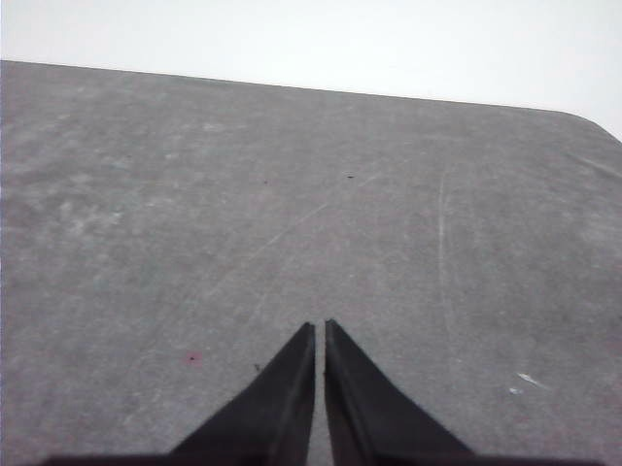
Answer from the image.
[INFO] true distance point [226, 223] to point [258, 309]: 10.2 cm
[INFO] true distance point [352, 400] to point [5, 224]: 35.5 cm
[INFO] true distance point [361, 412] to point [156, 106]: 57.2 cm
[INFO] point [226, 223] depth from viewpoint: 36.2 cm
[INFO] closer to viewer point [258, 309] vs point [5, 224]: Point [258, 309]
